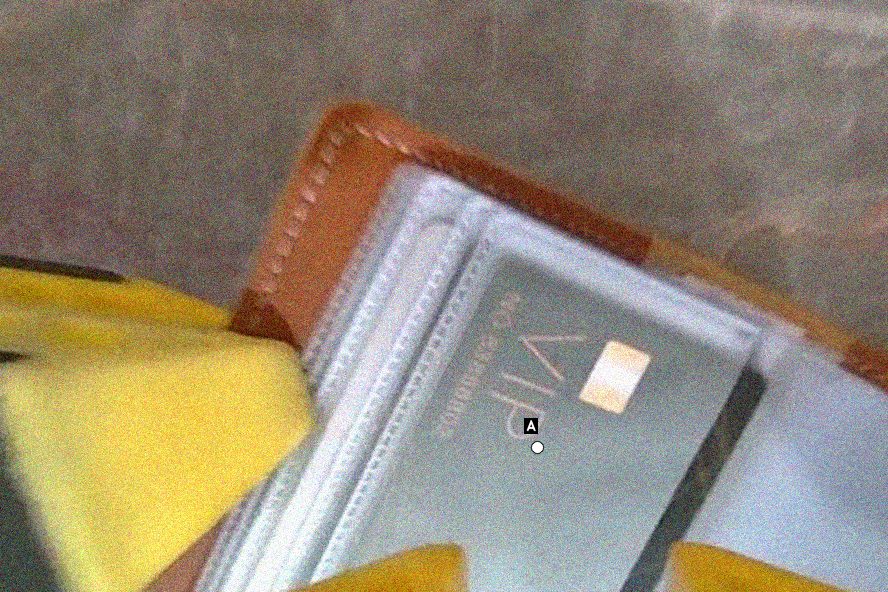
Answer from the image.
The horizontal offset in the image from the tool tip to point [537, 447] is 0.005 m to the left.
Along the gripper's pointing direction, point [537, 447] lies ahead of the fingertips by 0.039 m.
